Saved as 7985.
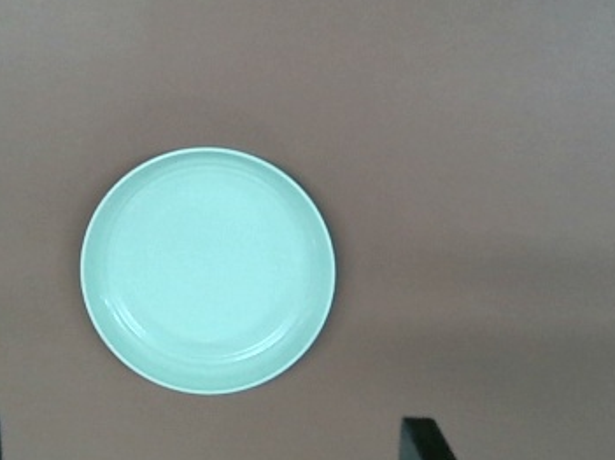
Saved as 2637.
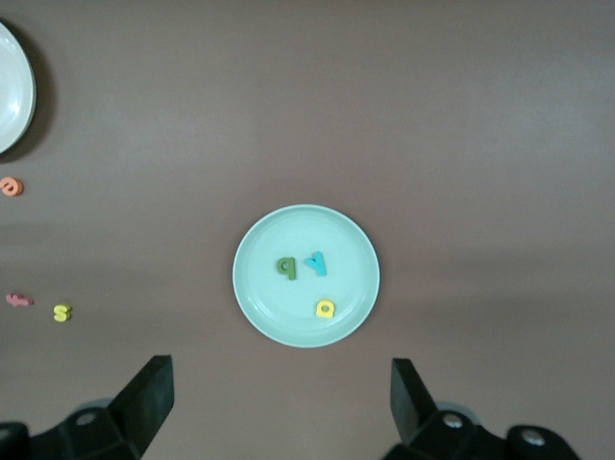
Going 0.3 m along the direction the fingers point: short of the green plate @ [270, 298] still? yes
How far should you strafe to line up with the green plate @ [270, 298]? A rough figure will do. left by 0.04 m
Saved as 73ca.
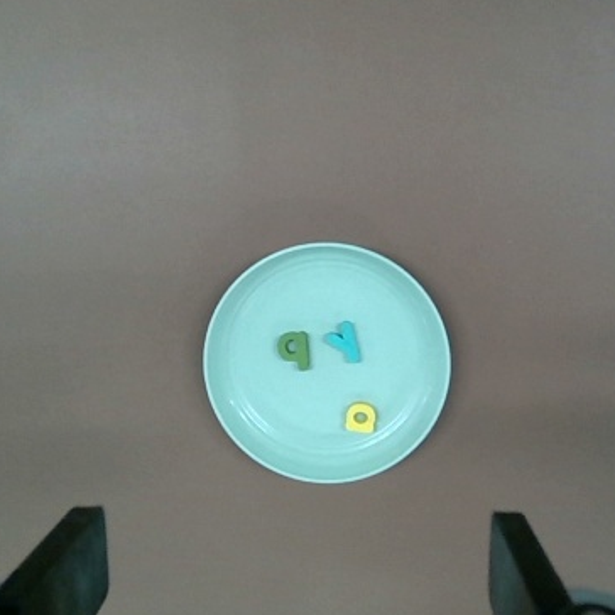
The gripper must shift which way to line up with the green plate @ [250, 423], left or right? left
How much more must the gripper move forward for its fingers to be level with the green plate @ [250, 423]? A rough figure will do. about 0.38 m
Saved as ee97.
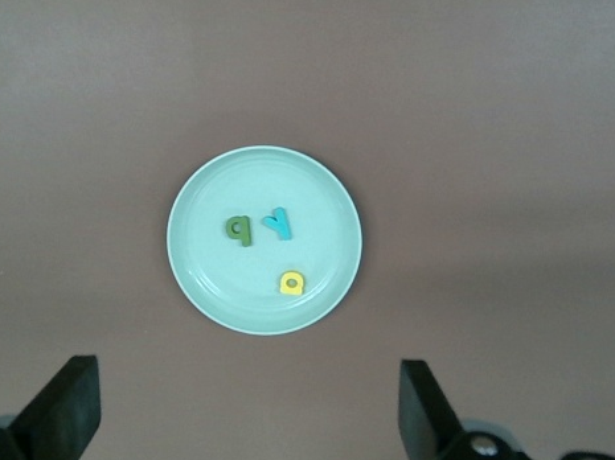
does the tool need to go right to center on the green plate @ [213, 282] no
